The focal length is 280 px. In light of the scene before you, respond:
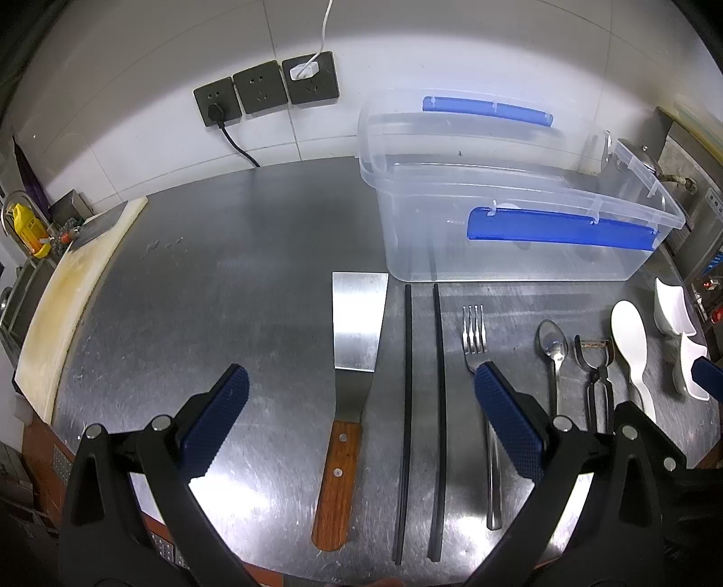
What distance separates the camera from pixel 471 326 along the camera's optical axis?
0.261 meters

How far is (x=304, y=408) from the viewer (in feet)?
0.776

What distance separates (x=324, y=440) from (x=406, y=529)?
4.23 inches

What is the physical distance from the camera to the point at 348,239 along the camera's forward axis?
1.138 feet

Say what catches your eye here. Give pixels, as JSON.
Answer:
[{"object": "black cable", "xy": [238, 149]}, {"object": "white cutting board", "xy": [68, 289]}, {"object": "wooden-handled spatula", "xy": [353, 361]}, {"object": "bin", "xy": [510, 216]}]

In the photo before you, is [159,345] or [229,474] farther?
[159,345]

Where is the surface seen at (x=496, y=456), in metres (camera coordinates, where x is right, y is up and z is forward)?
(0.117, -0.139, 0.185)

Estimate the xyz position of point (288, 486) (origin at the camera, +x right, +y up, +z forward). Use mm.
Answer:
(-60, -168, 193)

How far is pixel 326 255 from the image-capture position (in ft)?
1.108

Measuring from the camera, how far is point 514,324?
0.840ft

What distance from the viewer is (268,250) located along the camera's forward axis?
356mm

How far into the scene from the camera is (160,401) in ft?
0.799

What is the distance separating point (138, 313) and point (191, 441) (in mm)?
383

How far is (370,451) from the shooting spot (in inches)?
8.14

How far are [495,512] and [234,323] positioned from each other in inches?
12.91

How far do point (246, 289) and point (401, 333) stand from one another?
191mm

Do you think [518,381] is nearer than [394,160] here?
Yes

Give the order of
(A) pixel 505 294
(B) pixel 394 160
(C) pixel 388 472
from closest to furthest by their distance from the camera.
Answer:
1. (C) pixel 388 472
2. (A) pixel 505 294
3. (B) pixel 394 160
